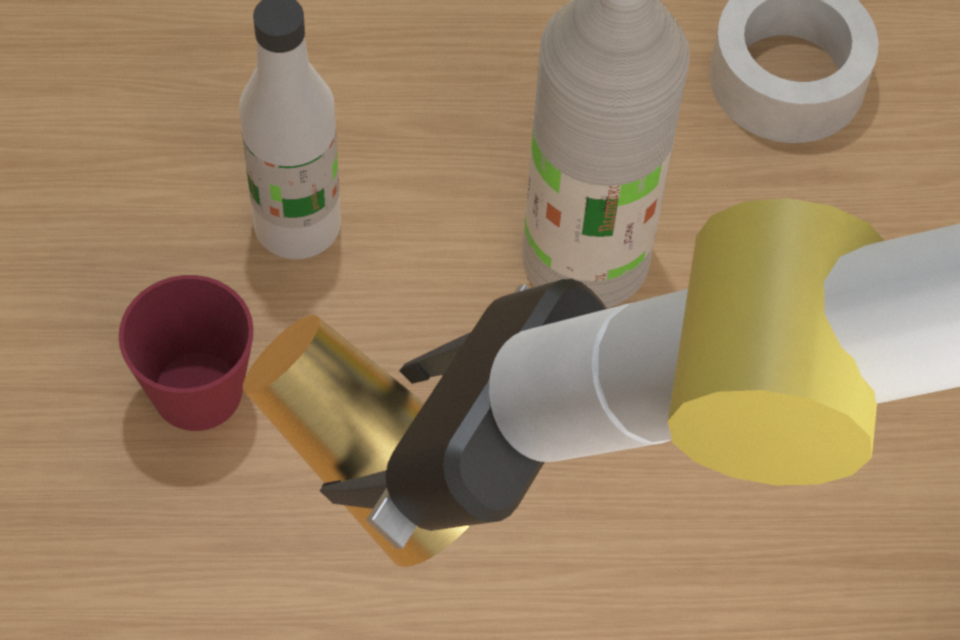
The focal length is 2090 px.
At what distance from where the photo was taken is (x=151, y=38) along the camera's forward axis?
150.4 centimetres

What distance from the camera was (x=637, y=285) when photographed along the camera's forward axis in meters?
1.41

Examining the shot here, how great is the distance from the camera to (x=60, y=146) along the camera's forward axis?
145.7cm

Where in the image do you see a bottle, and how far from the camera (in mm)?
(289,139), 1295 mm

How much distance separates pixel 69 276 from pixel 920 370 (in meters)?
0.82

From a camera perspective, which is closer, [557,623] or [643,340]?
[643,340]

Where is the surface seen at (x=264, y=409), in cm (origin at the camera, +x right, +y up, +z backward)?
(-9.6, -4.0, -93.3)

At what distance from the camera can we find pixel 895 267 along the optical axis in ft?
2.31

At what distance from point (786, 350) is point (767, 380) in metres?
0.01

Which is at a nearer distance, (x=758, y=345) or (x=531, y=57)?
(x=758, y=345)

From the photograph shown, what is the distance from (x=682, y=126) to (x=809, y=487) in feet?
0.94

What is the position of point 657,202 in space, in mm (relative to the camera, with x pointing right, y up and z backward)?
(113, 75, -1324)

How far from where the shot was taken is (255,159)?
1325mm

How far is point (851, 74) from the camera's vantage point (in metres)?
1.45

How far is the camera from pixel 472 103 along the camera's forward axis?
4.871ft

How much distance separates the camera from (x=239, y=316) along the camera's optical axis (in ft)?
4.33

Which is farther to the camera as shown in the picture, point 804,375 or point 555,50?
point 555,50

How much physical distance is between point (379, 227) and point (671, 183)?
0.21m
